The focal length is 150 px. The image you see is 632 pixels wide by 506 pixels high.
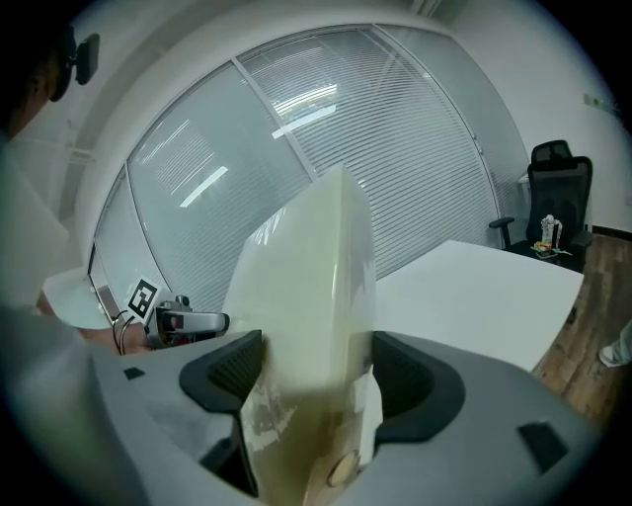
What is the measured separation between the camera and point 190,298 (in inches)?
27.82

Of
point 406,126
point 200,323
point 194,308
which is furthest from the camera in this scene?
point 194,308

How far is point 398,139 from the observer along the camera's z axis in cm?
56.1

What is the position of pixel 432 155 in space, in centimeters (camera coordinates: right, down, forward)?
(59.4, -51.2, 57.0)

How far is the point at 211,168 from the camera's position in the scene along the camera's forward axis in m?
0.579

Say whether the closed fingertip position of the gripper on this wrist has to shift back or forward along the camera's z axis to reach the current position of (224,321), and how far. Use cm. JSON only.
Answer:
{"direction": "forward", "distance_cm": 5.1}

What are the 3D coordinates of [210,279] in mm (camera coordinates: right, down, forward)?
(-559, 129, 684)

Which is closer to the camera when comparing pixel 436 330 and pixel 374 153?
pixel 436 330

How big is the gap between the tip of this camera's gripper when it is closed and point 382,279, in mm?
604

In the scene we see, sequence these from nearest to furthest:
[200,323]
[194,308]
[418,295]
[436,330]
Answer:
1. [200,323]
2. [436,330]
3. [418,295]
4. [194,308]

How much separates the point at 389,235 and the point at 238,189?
73.0 cm

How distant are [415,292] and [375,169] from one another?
53.6cm

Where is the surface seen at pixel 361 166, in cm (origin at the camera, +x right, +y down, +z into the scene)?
(20.0, -39.3, 59.1)

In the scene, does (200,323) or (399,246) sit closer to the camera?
(200,323)

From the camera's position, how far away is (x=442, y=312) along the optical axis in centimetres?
30.5

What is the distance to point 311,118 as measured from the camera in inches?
21.38

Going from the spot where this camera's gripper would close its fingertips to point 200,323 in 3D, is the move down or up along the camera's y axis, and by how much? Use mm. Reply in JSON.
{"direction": "down", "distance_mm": 28}

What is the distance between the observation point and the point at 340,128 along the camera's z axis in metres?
0.556

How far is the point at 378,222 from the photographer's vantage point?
2.100ft

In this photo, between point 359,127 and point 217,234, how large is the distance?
843mm

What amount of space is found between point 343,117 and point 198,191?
78.5 cm

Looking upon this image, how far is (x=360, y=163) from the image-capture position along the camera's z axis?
588 mm

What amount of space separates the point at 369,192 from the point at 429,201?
0.325m

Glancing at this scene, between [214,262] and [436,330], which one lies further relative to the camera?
[214,262]

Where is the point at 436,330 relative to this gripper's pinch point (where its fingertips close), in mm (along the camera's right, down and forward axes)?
(292, 127, 168)

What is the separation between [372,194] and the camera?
61.5 cm

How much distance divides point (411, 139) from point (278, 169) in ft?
2.187
